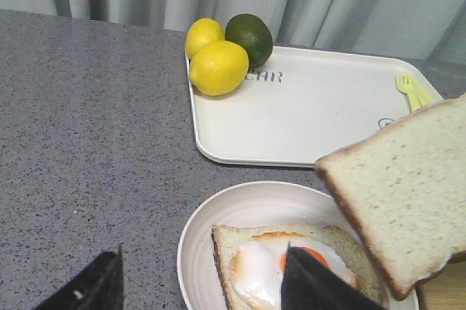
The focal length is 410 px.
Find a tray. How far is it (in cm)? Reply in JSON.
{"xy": [312, 103], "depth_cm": 56.2}
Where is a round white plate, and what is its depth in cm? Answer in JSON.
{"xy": [256, 203], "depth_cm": 40.1}
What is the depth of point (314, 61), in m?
0.644
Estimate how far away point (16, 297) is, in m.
0.309
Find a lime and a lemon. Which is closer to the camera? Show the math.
Lime: at (245, 29), depth ~ 54.9 cm
Lemon: at (220, 65), depth ~ 49.4 cm
Compare the depths: 49.4 < 54.9
Closer to the camera: lemon
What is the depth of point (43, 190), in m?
0.384
